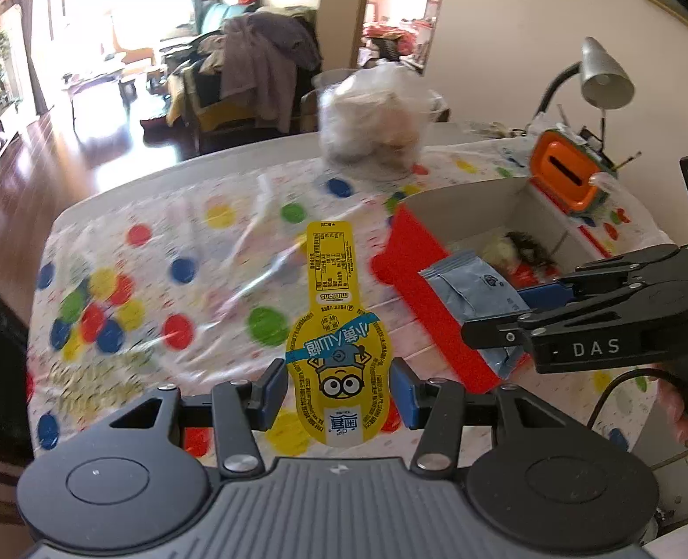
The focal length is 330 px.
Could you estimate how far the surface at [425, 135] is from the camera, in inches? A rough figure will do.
21 inches
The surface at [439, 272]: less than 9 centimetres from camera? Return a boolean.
false
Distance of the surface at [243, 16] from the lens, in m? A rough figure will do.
1.41 metres
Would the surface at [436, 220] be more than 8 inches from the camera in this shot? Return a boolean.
true
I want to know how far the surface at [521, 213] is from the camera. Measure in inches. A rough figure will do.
19 inches
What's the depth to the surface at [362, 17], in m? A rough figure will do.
1.70 metres
